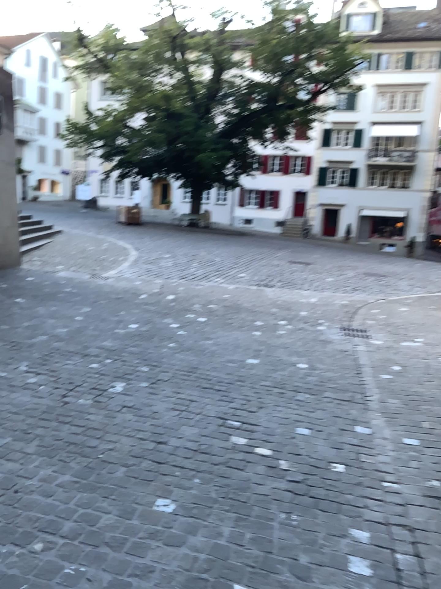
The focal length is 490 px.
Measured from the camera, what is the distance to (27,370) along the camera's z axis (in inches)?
153

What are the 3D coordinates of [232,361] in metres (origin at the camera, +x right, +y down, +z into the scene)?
(0.11, 0.67, 4.51)

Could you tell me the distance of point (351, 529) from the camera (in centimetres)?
227

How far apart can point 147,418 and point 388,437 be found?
5.25ft

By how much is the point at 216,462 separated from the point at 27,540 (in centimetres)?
106

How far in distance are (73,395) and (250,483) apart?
1499 mm

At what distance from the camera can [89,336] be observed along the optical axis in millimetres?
4848

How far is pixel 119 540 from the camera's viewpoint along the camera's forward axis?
6.63ft

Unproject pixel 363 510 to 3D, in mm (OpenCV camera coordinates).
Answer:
(703, 1090, 2422)

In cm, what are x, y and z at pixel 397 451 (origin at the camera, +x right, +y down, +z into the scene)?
(111, 102, 310)

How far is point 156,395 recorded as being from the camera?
142 inches

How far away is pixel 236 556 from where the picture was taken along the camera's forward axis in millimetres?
1974

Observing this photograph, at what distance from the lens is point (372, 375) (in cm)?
457

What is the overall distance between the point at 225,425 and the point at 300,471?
2.12 feet

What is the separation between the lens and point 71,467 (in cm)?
254

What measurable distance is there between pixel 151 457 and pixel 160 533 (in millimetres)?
633

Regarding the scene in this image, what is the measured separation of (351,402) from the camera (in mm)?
3852
